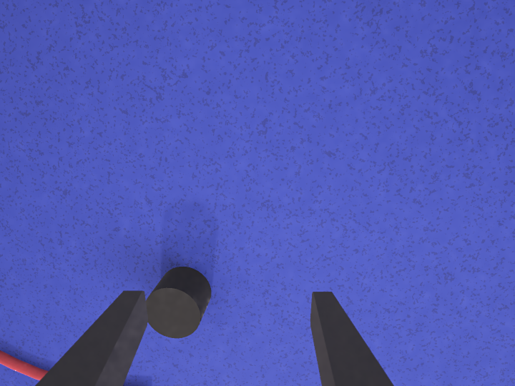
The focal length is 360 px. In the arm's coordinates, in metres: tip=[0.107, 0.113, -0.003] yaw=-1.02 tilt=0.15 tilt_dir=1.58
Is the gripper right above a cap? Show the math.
Cap: pixel (178, 302)
Going straight down, the gripper lands at: (253, 234)
Error right in the image: about -0.034 m
Error up in the image: about -0.028 m
Image right, in the arm's axes = (cos(yaw), sin(yaw)) = (cos(-1.02), sin(-1.02)) = (0.523, -0.852)
Image up, in the arm's axes = (-sin(yaw), cos(yaw)) = (0.852, 0.523)
Move = error right * image right + error up * image up = -0.034 * (0.523, -0.852) + (-0.028) * (0.852, 0.523) = (-0.042, 0.014) m
Target = tip + move = (0.107, 0.113) + (-0.042, 0.014) = (0.065, 0.127) m
Length of the move = sqrt((-0.042)^2 + 0.014^2) = 0.044 m
Lined up (within 0.02 m)? 0.044 >= 0.02, so no
